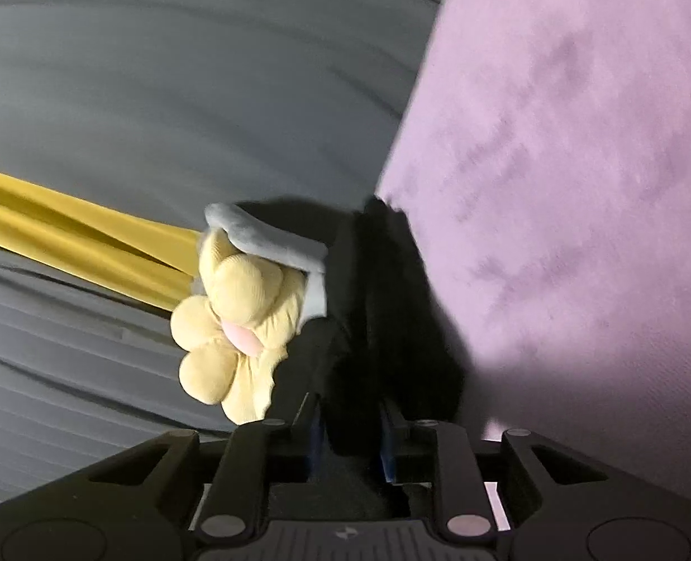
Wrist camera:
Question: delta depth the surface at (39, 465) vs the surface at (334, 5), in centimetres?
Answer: Approximately 43.5 centimetres

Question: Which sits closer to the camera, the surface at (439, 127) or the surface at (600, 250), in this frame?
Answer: The surface at (600, 250)

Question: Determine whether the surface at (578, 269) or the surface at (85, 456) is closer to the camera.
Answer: The surface at (578, 269)

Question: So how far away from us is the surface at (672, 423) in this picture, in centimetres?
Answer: Approximately 7.5 centimetres

